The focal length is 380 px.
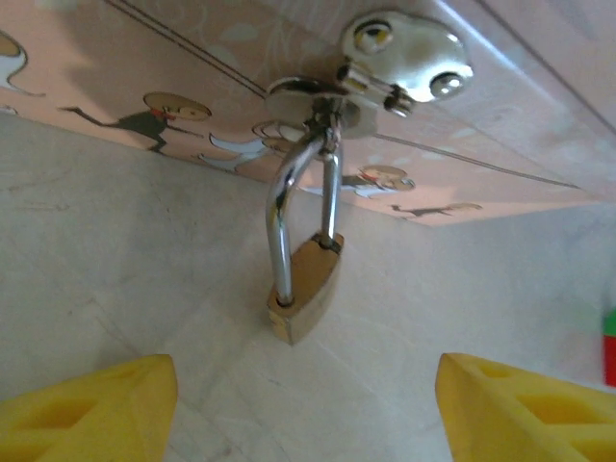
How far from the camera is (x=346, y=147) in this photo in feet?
0.295

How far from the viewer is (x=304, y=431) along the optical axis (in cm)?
12.5

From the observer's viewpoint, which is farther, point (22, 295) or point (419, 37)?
point (22, 295)

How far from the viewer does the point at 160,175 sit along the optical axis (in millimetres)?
106

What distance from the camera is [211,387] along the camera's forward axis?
0.108 meters

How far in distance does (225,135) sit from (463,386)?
0.252 ft

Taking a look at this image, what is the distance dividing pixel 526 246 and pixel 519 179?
16.2 cm

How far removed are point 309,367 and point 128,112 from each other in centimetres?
9.6

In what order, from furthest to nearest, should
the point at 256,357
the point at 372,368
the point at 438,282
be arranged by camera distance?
1. the point at 438,282
2. the point at 372,368
3. the point at 256,357

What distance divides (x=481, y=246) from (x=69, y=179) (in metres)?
0.193

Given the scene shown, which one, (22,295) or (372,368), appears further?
(372,368)

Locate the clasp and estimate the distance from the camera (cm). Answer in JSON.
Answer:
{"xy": [404, 52], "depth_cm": 5.2}

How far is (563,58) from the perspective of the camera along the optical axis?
63 millimetres

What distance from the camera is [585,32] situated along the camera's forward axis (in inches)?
2.82

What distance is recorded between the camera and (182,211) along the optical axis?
4.28 inches

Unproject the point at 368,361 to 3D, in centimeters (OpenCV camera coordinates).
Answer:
(2.5, 5.0, 14.6)

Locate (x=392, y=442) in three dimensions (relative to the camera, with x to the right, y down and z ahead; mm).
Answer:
(36, 83, 149)

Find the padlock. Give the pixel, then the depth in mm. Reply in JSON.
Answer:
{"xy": [306, 289], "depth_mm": 101}

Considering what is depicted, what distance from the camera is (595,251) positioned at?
314 millimetres
